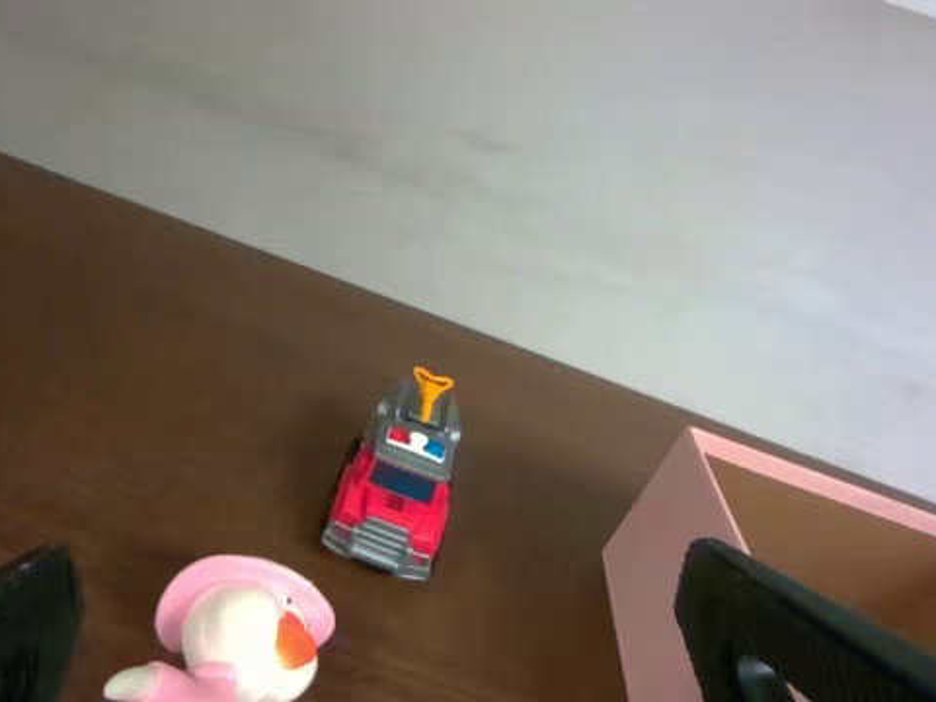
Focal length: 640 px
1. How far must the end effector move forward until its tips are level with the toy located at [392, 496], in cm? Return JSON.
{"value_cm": 17.9}
